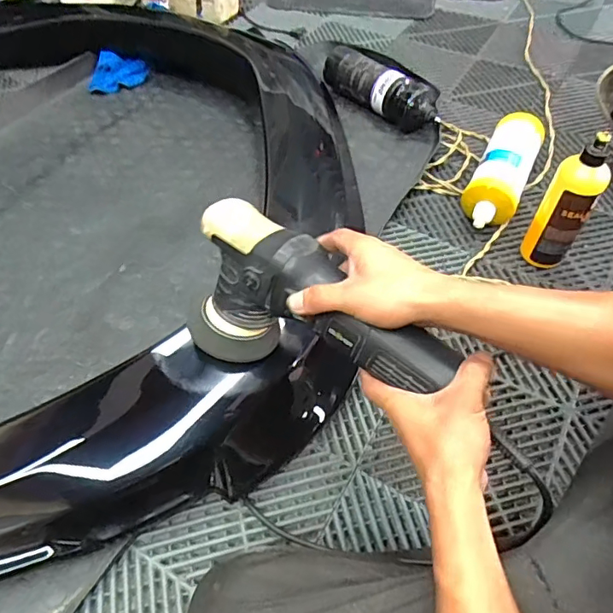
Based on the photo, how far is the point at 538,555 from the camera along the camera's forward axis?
0.386 meters

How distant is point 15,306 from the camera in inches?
28.56

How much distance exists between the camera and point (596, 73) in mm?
1067

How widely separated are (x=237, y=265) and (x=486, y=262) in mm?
457

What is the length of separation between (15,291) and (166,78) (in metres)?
0.576

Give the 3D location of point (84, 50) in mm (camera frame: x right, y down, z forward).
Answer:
(-479, -551, 1081)

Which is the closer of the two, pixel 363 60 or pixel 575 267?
pixel 575 267

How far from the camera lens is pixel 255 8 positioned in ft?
4.161

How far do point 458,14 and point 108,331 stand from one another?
44.95 inches

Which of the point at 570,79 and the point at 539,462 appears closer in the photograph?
the point at 539,462

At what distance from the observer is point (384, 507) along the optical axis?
56.7cm

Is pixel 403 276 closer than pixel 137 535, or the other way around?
pixel 403 276

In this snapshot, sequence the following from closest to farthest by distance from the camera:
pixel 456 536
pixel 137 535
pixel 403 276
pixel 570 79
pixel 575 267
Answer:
pixel 456 536 < pixel 403 276 < pixel 137 535 < pixel 575 267 < pixel 570 79

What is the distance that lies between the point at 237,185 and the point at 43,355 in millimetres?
416

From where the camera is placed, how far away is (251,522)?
1.828 feet

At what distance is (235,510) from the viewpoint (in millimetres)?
565

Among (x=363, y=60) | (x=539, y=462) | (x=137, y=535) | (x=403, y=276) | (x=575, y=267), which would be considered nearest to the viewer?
(x=403, y=276)

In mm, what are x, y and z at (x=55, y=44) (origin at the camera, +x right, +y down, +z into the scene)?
(-541, -563, 1080)

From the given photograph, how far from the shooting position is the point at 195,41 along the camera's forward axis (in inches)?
38.14

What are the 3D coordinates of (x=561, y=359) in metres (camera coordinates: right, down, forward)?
(0.186, 0.038, 0.367)

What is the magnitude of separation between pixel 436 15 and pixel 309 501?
1184 millimetres

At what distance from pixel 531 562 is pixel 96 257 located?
701 mm

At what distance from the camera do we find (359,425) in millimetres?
623
